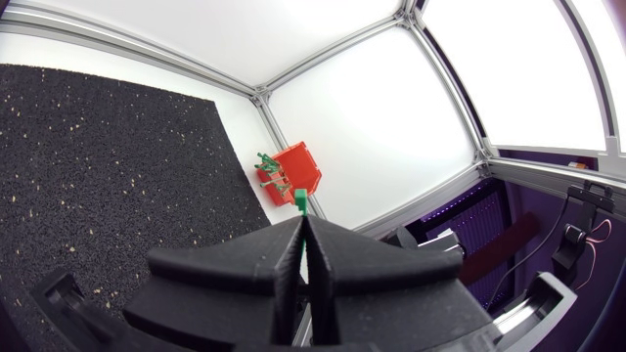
Depth to pixel <395, 124>, please. (in millimeters) Reply in plain English.
Answer:
Approximately 818 mm.
how far away is pixel <444, 216> from the camera in this shot
(in millimeters) Reply in plain English.
Answer:
Estimated at 2272 mm.
Between pixel <192, 15> and pixel <470, 208>, what's the distance (millimeters)? Reply in plain English.
Answer:
Close to 3083 mm.
the depth at pixel <470, 208> (millimeters)? Reply in plain English.
Answer:
Roughly 2150 mm.
Camera distance of pixel <192, 15> (millimeters)? Reply in plain English.
Answer:
Roughly 371 mm.
400 mm: is pixel <230, 149> farther than that from the camera? (yes/no)
Answer:
yes
does pixel <401, 60> exceed 1200 mm in distance from the camera
(yes/no)
Answer:
no
What depth does the camera see pixel <462, 131> at (millimeters)? Reply in plain English.
Answer:
Around 748 mm.
